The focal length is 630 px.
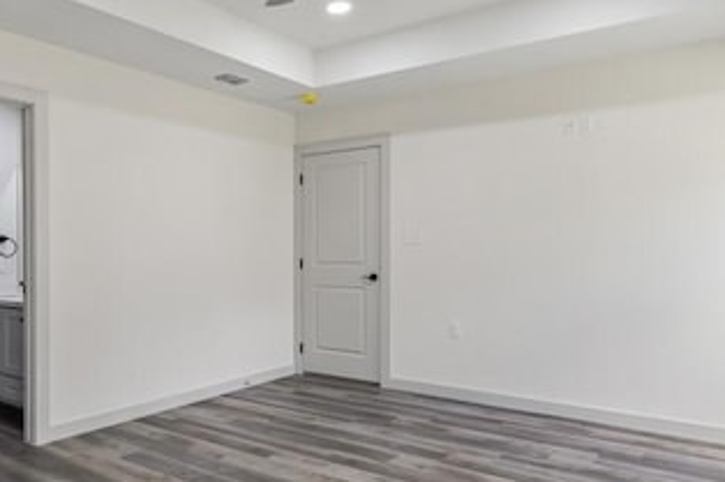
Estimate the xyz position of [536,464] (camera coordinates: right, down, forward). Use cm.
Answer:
(94, 126, 373)

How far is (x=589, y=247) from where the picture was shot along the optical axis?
15.4 feet

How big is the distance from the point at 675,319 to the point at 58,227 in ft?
13.1

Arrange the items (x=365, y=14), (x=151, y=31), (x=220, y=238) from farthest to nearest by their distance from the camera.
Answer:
(x=220, y=238) > (x=365, y=14) > (x=151, y=31)

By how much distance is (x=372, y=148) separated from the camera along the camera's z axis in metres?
5.63

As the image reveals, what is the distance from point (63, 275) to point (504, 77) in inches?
138

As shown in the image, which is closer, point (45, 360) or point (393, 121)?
point (45, 360)

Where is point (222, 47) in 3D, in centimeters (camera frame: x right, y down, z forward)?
(-95, -129, 408)

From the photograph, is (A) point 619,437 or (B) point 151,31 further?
(A) point 619,437

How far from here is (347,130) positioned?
5.72 metres

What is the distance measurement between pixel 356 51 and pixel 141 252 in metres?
2.22

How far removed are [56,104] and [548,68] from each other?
3.42 metres

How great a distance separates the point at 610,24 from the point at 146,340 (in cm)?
361

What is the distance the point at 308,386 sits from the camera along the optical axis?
5504 mm

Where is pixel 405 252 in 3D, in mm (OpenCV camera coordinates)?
(312, 100, 5426)

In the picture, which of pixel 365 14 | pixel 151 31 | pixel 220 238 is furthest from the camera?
pixel 220 238

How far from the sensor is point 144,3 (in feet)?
11.4

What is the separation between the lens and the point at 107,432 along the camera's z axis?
3920mm

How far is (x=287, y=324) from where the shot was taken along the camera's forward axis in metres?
5.93

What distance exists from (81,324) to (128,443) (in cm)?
85

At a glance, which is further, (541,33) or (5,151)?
(5,151)

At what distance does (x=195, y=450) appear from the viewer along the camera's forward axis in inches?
143

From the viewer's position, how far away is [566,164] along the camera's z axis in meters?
4.78
